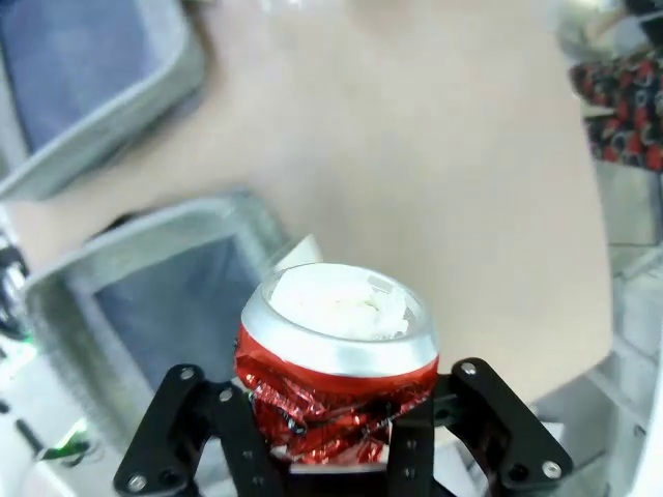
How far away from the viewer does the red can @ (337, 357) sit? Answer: The z-distance from the camera to the red can @ (337, 357) is 9.3 cm.
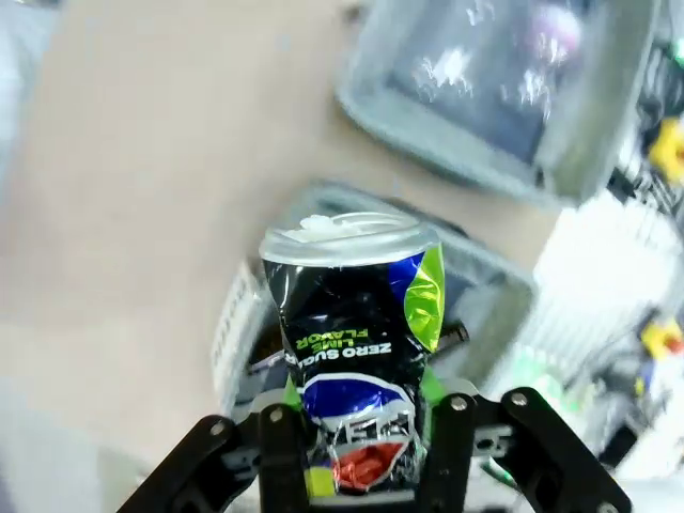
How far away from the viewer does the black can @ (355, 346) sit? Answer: The z-distance from the camera to the black can @ (355, 346) is 10.9 cm.
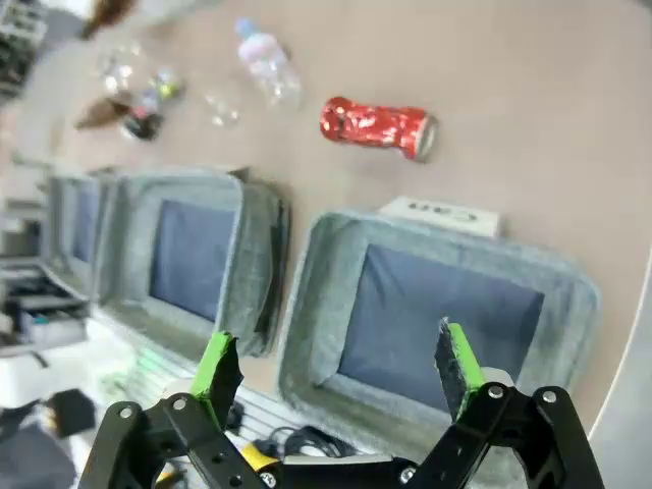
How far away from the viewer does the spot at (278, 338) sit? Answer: The z-distance from the camera to the spot at (278, 338) is 47.7 cm.
